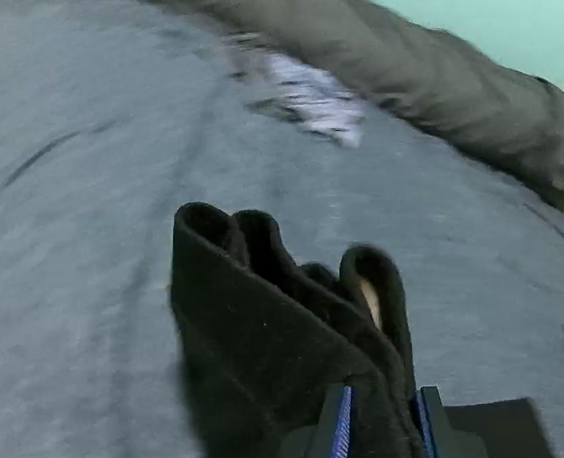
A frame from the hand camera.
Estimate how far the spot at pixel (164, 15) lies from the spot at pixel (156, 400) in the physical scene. 72.1 cm
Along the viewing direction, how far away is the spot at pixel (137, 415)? 23.8 cm
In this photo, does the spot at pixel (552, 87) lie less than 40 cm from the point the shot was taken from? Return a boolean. false
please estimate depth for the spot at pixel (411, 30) 91.4 cm
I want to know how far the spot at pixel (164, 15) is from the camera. 71.8 cm
